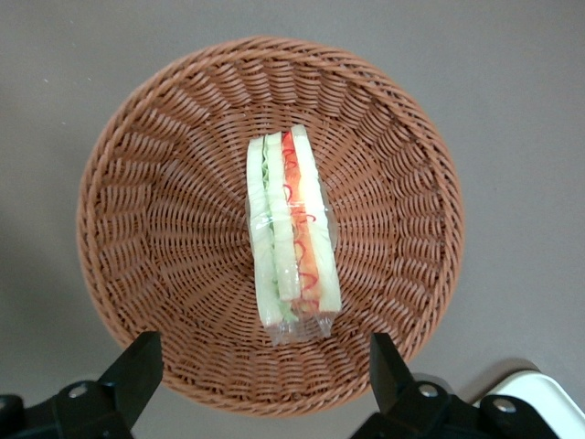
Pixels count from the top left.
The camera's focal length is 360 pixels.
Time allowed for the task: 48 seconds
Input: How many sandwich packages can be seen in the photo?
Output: Just one.
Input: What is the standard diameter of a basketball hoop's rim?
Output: A standard basketball rim is 18 inches (about 46 cm) in diameter.
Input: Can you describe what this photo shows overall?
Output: A wrapped sandwich lies in a round, reddish-brown woven basket on a plain grey surface. Two black gripper fingers reach in from the bottom corners, and part of a white object is visible at the lower right.
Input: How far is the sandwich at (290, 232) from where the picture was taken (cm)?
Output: Approx. 21.9 centimetres.
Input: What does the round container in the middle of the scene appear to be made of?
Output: It appears to be made of woven wicker.
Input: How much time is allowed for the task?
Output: The time allowed is 48 seconds.
